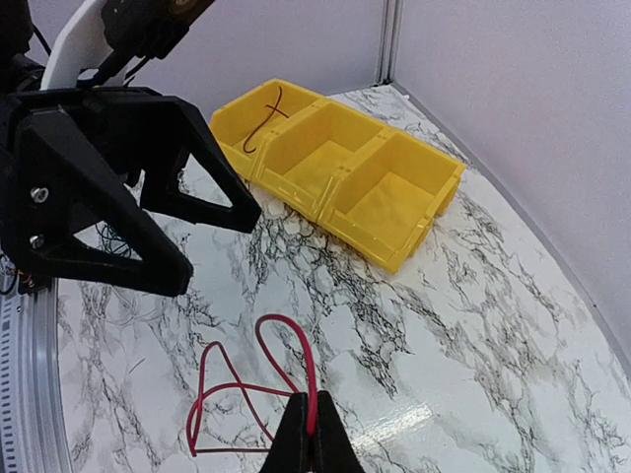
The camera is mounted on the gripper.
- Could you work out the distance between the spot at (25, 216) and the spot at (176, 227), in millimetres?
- 382 mm
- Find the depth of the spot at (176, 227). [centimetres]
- 46.9 cm
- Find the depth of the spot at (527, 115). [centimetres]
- 42.4 cm
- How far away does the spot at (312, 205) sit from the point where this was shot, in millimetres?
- 435 mm
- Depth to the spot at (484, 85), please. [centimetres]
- 48.4 cm
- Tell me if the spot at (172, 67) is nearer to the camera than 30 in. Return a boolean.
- true
